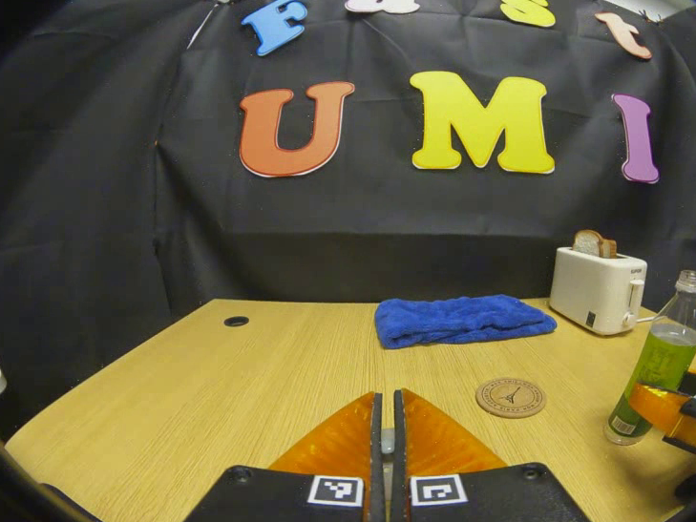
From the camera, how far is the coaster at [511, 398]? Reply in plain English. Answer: Somewhere near 11.2 in.
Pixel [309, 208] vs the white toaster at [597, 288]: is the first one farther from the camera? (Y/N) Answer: Y
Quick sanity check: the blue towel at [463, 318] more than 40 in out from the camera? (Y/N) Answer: N
